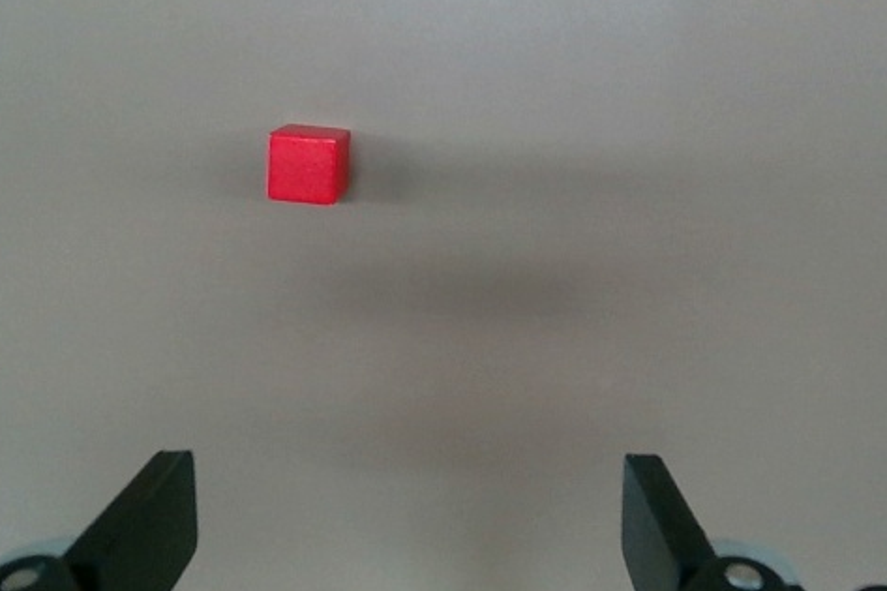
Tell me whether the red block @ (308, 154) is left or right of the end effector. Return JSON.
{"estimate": "left"}
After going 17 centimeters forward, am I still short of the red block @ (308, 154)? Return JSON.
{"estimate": true}
